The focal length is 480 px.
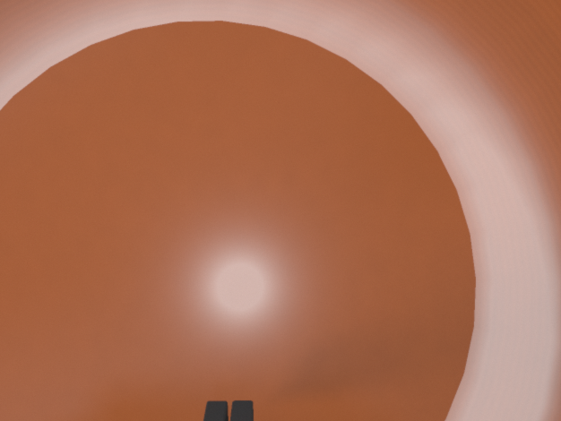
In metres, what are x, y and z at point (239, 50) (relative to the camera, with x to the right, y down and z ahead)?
(-0.012, -0.046, 0.138)

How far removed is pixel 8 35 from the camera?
12.9 cm

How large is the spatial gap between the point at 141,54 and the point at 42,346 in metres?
0.08

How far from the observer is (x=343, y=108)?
0.449ft

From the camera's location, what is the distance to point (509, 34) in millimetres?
133

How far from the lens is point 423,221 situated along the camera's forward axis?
0.438 feet

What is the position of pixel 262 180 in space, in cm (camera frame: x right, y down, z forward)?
(-0.5, -0.8, 13.2)

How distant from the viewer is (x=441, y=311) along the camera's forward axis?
0.13 meters

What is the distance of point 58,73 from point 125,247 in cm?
5.2

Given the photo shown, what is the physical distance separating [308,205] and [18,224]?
7.7 centimetres

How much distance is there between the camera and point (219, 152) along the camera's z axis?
132mm

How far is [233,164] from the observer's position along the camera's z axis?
132 millimetres

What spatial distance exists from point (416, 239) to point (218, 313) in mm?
57

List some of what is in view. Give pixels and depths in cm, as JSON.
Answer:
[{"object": "plate", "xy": [280, 208], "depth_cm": 13.1}]

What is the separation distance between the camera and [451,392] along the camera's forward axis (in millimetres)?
126
